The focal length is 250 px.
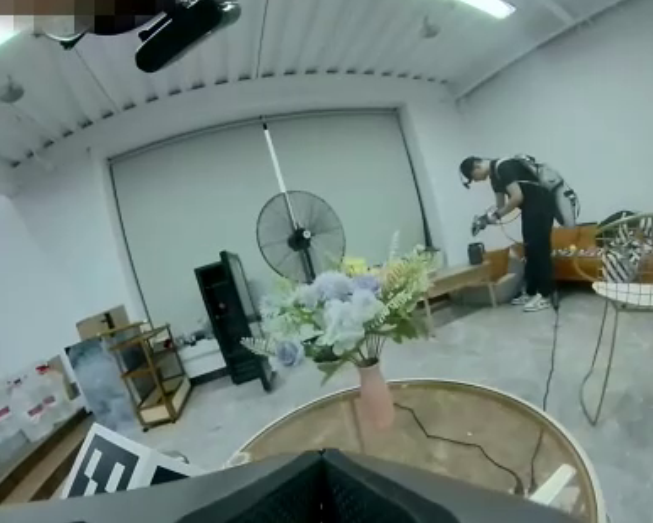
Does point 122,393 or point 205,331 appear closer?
point 122,393

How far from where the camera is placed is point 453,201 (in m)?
3.080

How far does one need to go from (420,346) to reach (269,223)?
1.496 metres

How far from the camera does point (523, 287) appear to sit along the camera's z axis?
2.189 metres

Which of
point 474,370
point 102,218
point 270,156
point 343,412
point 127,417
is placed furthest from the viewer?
point 270,156

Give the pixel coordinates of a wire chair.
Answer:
(642, 299)

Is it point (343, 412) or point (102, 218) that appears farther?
point (102, 218)

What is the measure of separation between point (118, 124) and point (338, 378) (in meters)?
3.086

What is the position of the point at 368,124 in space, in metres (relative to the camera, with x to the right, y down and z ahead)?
(0.511, -1.712, 3.110)

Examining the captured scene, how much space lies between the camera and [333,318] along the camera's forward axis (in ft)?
1.097

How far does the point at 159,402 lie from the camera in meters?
1.461

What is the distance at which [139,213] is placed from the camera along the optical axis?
2284mm

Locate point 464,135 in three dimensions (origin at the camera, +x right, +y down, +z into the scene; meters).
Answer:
(1.861, -1.798, 3.277)

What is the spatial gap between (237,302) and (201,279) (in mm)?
493

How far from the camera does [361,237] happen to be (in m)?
2.948

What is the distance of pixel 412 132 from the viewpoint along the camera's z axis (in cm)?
308.8

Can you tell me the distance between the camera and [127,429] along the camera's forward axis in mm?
1382

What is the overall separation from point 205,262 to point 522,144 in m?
3.819
